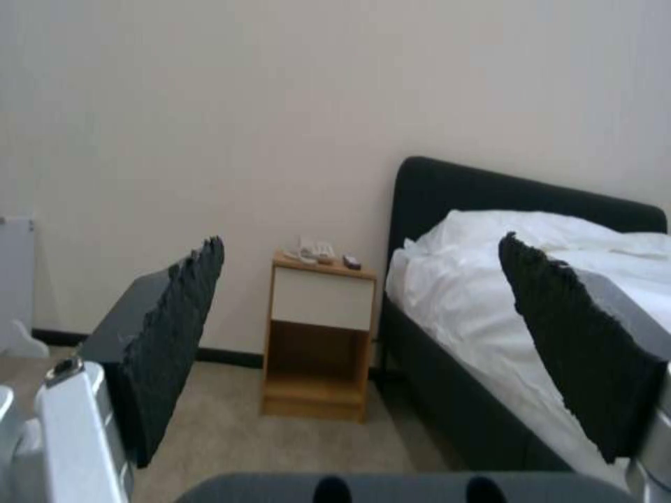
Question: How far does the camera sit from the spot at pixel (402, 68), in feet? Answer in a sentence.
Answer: It's about 5.0 feet away.

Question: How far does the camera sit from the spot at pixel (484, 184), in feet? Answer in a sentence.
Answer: It's about 5.1 feet away.

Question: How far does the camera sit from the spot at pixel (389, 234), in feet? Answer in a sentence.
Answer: It's about 5.1 feet away.

